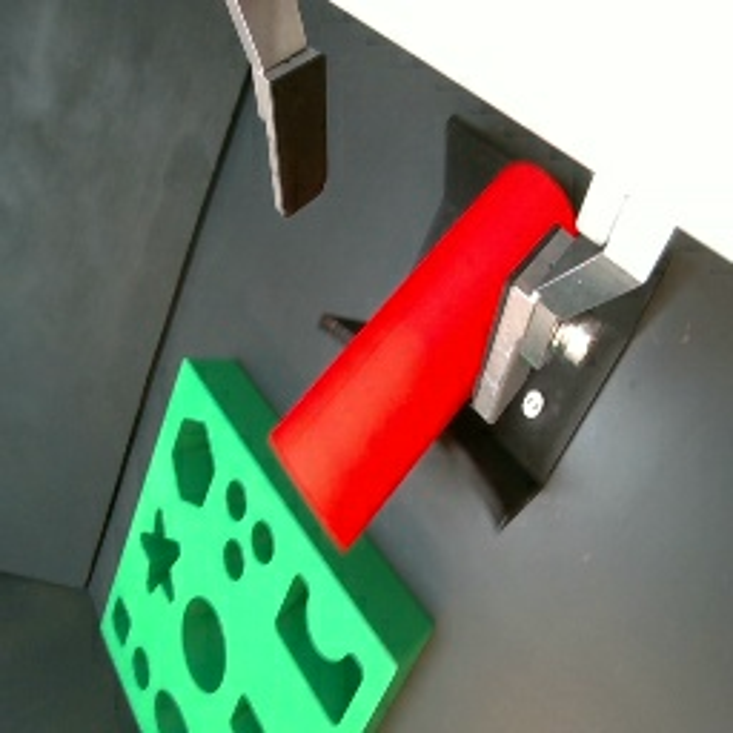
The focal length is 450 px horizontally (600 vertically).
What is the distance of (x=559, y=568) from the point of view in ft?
0.792

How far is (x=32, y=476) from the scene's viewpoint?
46.7 centimetres

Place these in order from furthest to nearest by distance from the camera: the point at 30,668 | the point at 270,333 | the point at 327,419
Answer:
the point at 30,668
the point at 270,333
the point at 327,419

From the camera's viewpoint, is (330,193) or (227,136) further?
(227,136)

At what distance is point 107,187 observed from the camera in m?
0.385

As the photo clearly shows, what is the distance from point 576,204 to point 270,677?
281 mm

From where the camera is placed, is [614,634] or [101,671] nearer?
[614,634]

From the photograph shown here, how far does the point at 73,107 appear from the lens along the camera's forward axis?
1.185ft

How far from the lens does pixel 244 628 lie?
0.306 meters

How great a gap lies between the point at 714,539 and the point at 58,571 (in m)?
0.604

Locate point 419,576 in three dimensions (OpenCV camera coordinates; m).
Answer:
(0.040, 0.100, 0.288)

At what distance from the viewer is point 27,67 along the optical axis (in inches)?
13.72

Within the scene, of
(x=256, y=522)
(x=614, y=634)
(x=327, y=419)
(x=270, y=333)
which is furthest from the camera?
(x=270, y=333)

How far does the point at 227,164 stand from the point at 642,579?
376mm

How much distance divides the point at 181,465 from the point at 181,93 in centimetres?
23.0

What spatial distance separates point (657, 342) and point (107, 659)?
22.01 inches

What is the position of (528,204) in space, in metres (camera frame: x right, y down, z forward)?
(0.076, -0.055, 0.198)

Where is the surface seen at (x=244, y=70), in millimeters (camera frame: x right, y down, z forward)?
(-94, -187, 370)

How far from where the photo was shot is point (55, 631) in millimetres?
485

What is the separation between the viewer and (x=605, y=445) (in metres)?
0.229

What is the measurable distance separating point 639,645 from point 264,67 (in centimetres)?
25.5

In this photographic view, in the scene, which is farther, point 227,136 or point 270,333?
point 227,136

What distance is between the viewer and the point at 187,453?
36.8 cm
